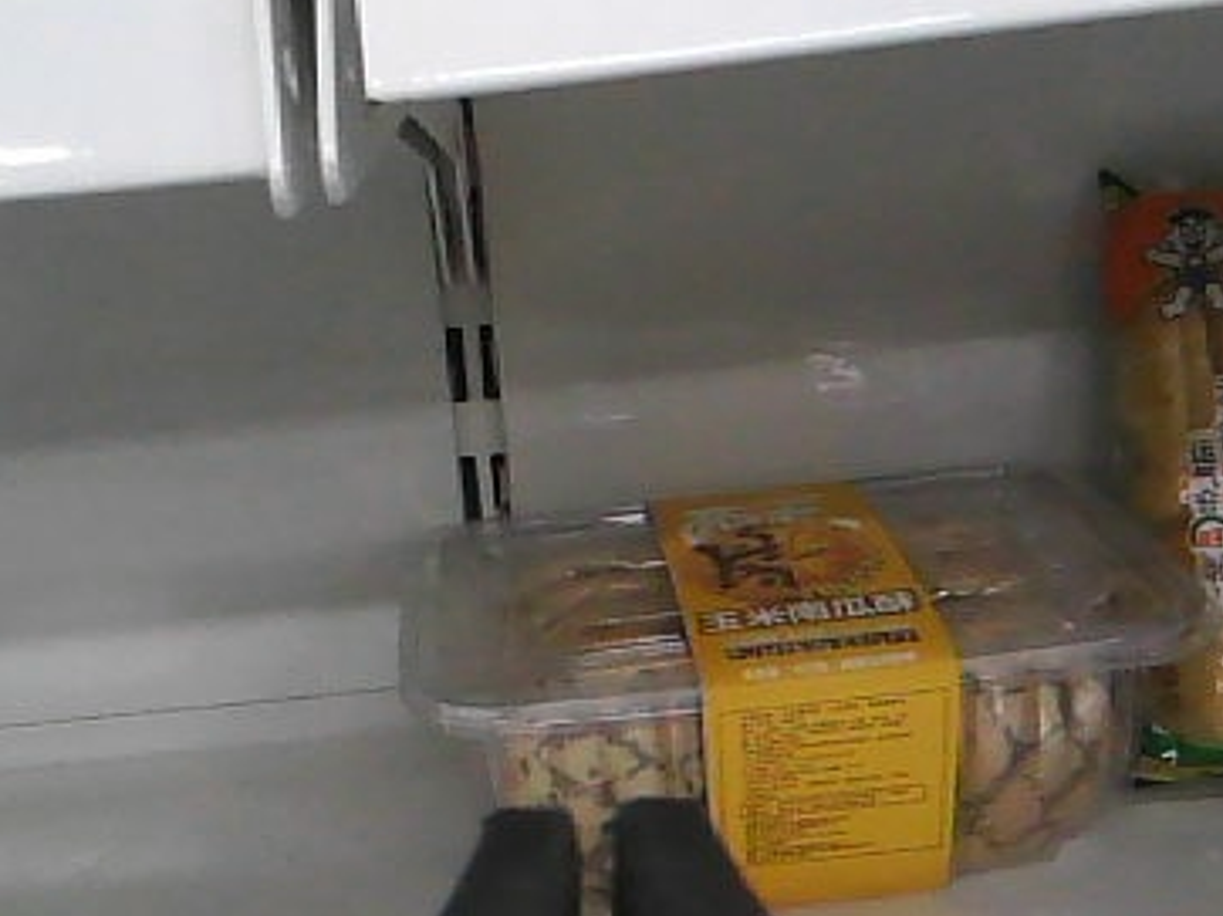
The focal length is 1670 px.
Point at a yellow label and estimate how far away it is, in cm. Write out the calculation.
Position in the image: (829, 667)
Edge pixels: (706, 713), (958, 663)
Size in the image = √((958 - 706)² + (713 - 663)²) = 257 px
Physical size ≈ 7.1 cm
Distance from the camera = focal length · physical size / size in the image = 1670 · 7.1 / 257 = 46.1 cm
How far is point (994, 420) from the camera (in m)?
0.611
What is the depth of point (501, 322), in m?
0.593
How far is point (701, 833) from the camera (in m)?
0.111
